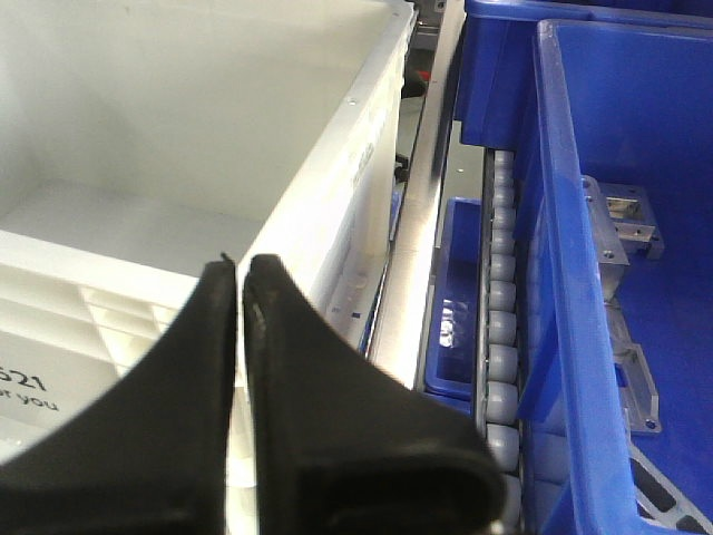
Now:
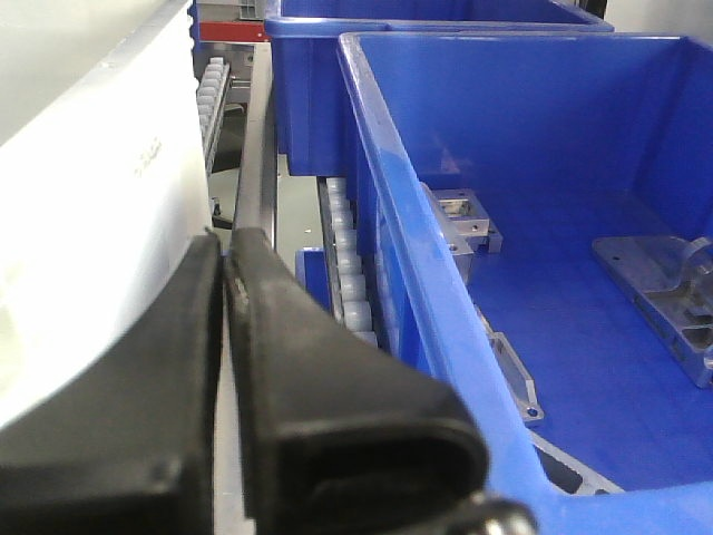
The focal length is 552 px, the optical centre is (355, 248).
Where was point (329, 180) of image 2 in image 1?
[497, 152]
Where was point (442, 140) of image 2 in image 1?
[624, 134]
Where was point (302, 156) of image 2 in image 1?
[476, 126]
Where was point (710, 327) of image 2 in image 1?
out of view
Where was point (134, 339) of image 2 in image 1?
on the gripper
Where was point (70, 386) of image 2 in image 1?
on the gripper
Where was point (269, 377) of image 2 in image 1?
on the gripper
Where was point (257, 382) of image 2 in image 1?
on the gripper
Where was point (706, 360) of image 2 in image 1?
out of view
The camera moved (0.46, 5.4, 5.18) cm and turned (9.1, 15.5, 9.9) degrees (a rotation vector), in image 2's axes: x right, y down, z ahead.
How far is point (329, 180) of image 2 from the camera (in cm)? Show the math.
Match in image 1: (497, 152)
Lens distortion: small
Without the rotation = (497, 152) rotated by (-9.1, -15.5, -9.9) degrees = (334, 233)
Disparity in y = 233 − 180 = 53 px
Pixels from centre = 233 − 248 = -15 px
Depth = (focal length × move down − pixels from centre × move ahead) ÷ disparity = (552 × 5.4 − (-15) × 5.18) ÷ 53 = (2980.8 − (-77.7)) ÷ 53 = 3058.5 ÷ 53 = 57.7 cm
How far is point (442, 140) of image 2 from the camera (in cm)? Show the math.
Match in image 1: (624, 134)
Lens distortion: small
Without the rotation = (624, 134) rotated by (-9.1, -15.5, -9.9) degrees = (440, 201)
Disparity in y = 201 − 140 = 61 px
Pixels from centre = 201 − 248 = -47 px
Depth = (focal length × move down − pixels from centre × move ahead) ÷ disparity = (552 × 5.4 − (-47) × 5.18) ÷ 61 = (2980.8 − (-243.46)) ÷ 61 = 3224.26 ÷ 61 = 52.9 cm
